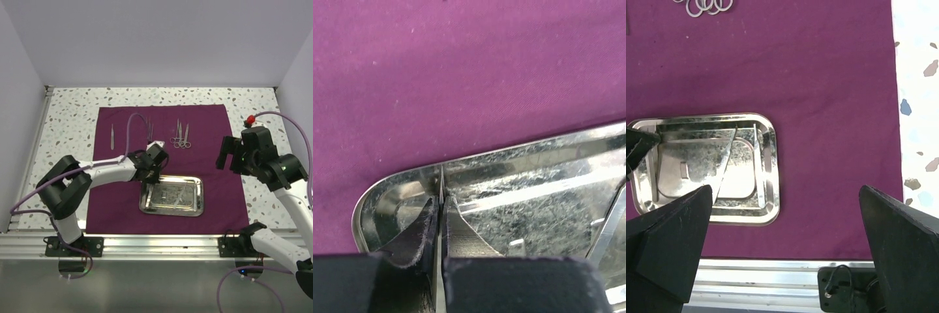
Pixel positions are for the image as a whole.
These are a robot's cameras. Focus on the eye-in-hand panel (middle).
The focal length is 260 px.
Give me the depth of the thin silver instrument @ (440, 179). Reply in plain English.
The camera is 14.2cm from the thin silver instrument @ (440, 179).
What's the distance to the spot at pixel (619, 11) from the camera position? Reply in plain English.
13.2cm.
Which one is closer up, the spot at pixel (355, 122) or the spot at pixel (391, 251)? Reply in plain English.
The spot at pixel (391, 251), by the look of it.
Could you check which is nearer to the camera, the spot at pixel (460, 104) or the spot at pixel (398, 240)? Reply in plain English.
The spot at pixel (398, 240) is the nearer one.
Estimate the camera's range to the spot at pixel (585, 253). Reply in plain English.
About 18.4cm.
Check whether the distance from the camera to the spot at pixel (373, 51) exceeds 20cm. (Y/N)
N.
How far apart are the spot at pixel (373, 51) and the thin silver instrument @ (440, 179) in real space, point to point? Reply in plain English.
Around 7.3cm, point to point.
